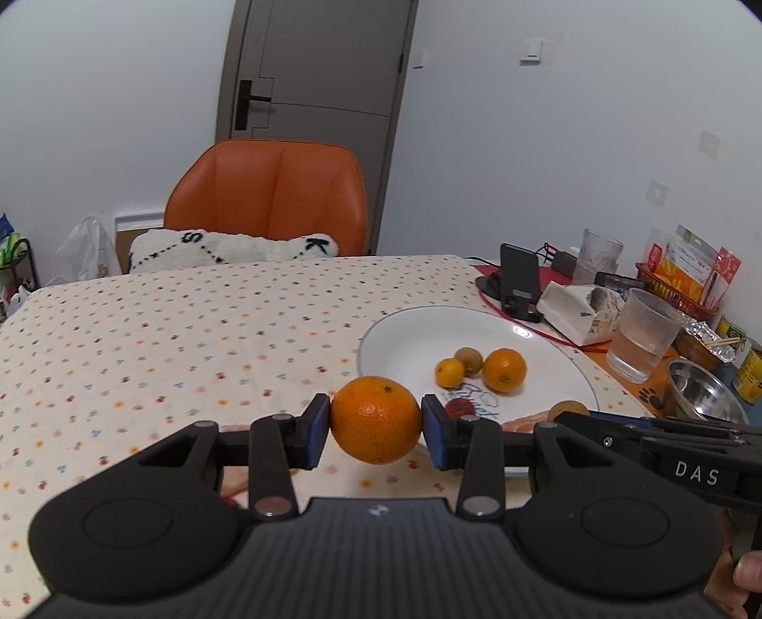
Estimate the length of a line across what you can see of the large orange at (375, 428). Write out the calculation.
Physical size ≈ 3.7 cm
Edge pixels: (375, 376), (375, 464)
Apparent size = 464 - 376 = 88 px
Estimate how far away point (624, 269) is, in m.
0.745
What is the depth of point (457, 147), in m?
1.266
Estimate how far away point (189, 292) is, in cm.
38.0
